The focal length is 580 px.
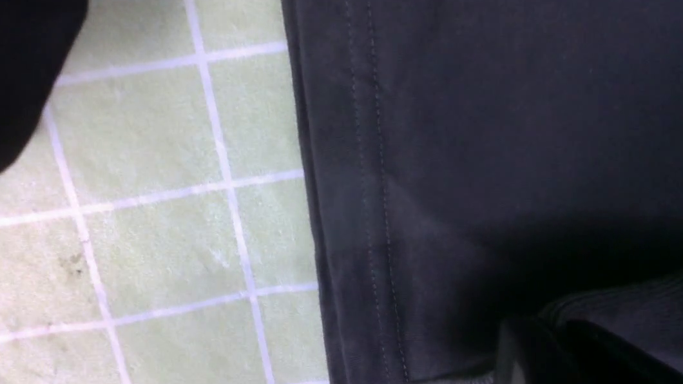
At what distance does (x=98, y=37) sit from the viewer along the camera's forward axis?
0.167 metres

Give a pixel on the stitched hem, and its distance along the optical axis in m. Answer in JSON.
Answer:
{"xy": [368, 229], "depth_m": 0.184}

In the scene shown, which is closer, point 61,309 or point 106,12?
point 106,12

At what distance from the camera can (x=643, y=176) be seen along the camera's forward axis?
0.177 metres

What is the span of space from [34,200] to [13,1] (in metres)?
0.080

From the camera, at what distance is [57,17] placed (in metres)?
0.125

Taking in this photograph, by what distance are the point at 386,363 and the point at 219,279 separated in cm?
6.3

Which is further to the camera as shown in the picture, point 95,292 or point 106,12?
point 95,292

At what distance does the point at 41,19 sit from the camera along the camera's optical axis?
123 millimetres

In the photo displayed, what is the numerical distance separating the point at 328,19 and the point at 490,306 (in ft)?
0.334

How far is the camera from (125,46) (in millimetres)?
168

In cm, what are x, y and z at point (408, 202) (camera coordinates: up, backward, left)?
(-0.3, -18.0, -2.1)

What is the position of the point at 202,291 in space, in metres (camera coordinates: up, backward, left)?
(-0.033, -0.192, 0.046)

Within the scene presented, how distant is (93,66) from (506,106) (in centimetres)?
12.0

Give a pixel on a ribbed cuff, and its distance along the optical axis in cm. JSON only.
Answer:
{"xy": [659, 300], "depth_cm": 15.9}

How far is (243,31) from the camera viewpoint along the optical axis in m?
0.169

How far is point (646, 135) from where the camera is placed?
0.173 meters

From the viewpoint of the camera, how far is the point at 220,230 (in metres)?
0.186
